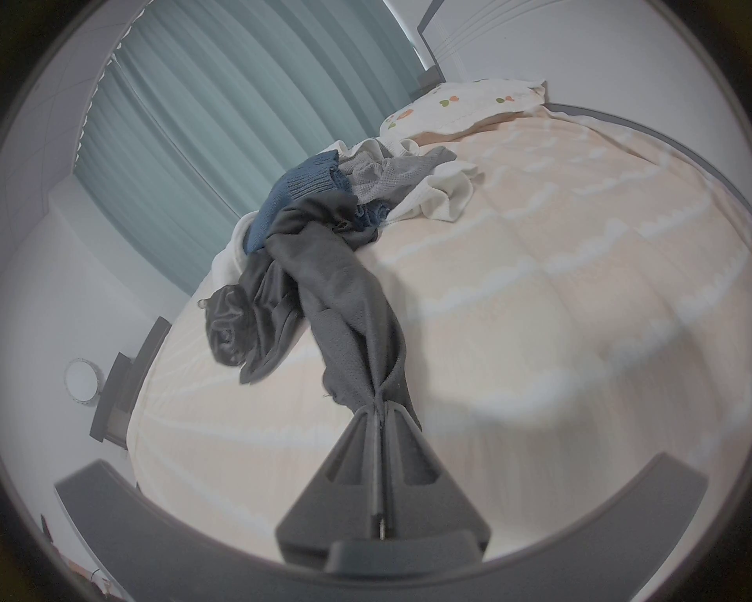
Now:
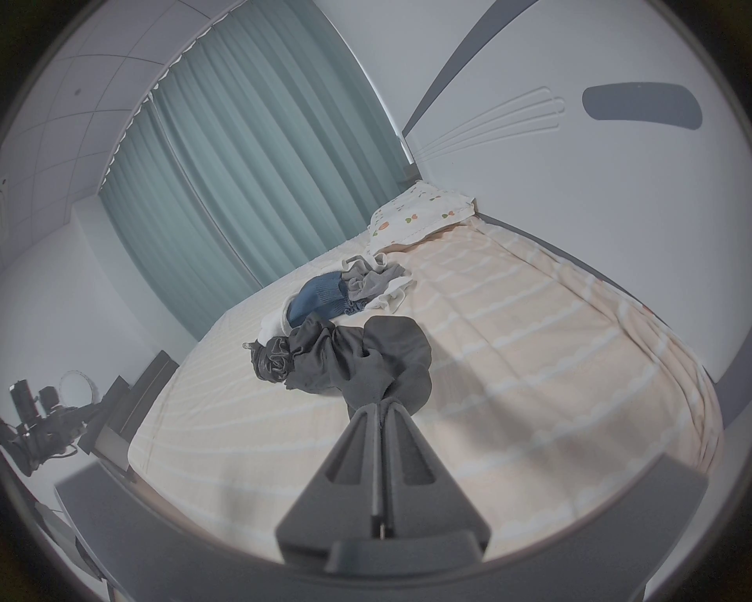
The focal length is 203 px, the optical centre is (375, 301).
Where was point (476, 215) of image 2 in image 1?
[547, 106]
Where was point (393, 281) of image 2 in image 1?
[442, 166]
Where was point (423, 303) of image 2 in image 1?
[519, 202]
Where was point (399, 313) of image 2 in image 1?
[470, 220]
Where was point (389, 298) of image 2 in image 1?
[444, 189]
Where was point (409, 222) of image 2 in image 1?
[445, 106]
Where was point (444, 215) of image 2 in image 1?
[499, 99]
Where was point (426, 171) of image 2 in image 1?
[454, 66]
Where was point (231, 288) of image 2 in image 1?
[220, 238]
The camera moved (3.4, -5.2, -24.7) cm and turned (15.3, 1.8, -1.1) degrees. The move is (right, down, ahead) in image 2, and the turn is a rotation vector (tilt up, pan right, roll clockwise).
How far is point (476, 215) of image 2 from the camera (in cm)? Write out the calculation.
Same point in image 1: (547, 106)
Lens distortion: too large to triangulate
Estimated depth ~ 60.2 cm
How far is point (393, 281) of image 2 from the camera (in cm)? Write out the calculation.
Same point in image 1: (442, 166)
Lens distortion: too large to triangulate
Estimated depth ~ 50.1 cm
